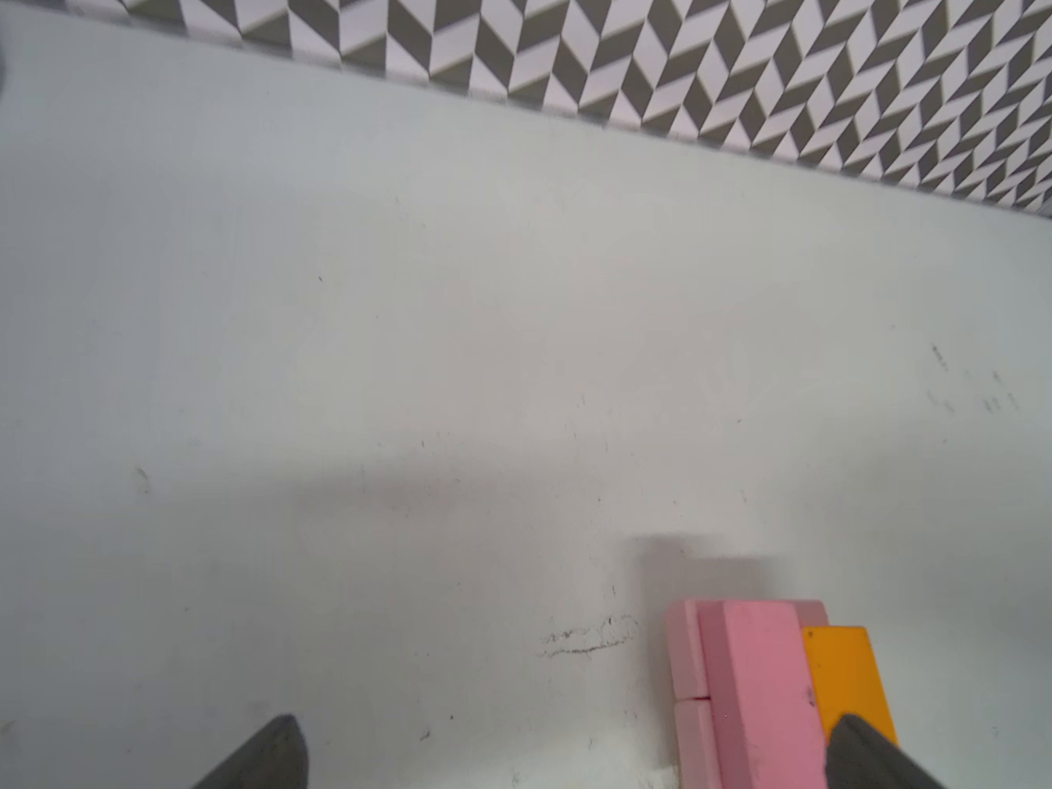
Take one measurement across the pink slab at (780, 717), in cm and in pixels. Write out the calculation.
True size ≈ 3.3 cm
Opposite edges: (714, 727), (817, 712)
Apparent size = sqrt((817 - 714)^2 + (727 - 712)^2) = 104 px
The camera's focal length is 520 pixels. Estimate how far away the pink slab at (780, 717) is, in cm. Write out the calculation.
Distance = focal length * true size / apparent size = 520 * 3.3 / 104 = 16.5 cm
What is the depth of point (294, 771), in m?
0.091
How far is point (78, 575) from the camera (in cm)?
14.8
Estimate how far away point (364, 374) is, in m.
0.205
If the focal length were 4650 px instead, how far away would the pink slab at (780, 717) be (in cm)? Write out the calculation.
Distance = focal length * true size / apparent size = 4650 * 3.3 / 104 = 147.5 cm
